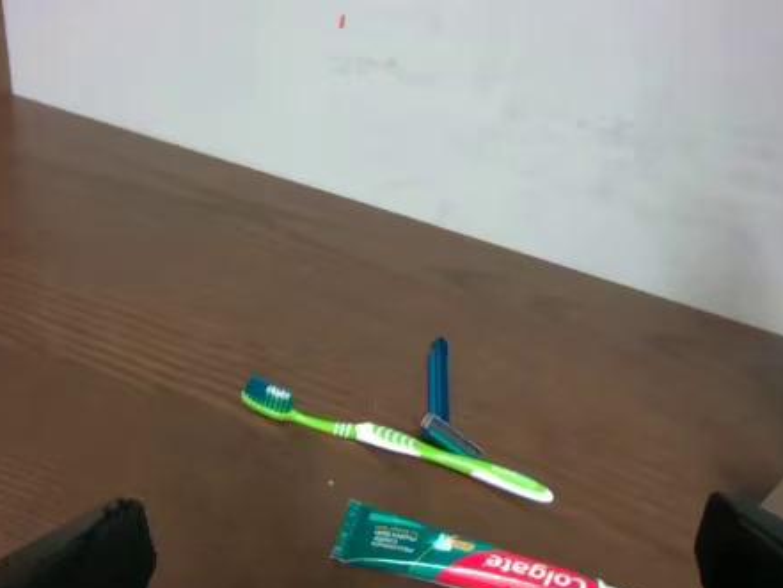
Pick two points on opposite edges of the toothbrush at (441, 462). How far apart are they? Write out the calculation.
Actual span ≈ 18.5 cm
Edge pixels: (245, 390), (550, 502)
Span in pixels = √((550 − 245)² + (502 − 390)²) = 325 px
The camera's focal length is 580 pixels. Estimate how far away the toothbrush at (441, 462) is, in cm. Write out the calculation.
Depth = focal length × actual span / span in pixels = 580 × 18.5 / 325 = 33.0 cm
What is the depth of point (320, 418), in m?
0.34
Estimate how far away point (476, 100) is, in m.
0.55
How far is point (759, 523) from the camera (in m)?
0.08
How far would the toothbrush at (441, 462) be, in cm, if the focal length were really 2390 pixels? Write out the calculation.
Depth = focal length × actual span / span in pixels = 2390 × 18.5 / 325 = 136.0 cm
